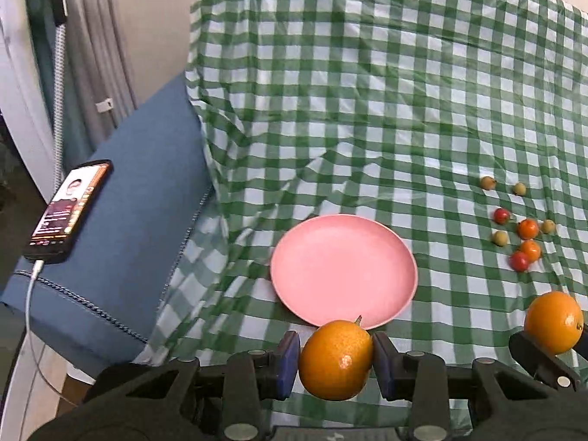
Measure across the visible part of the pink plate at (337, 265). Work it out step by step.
Real size ≈ 19.9 cm
Opposite edges: (270, 266), (417, 275)
Size in the image = √((417 − 270)² + (275 − 266)²) = 147 px
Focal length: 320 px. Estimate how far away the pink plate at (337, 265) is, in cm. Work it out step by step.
Distance = focal length × real size / size in the image = 320 × 19.9 / 147 = 43.3 cm
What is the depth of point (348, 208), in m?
0.538
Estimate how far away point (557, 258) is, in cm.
47.9
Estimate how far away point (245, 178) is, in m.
0.552
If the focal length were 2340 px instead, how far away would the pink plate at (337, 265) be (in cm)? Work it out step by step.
Distance = focal length × real size / size in the image = 2340 × 19.9 / 147 = 316.8 cm
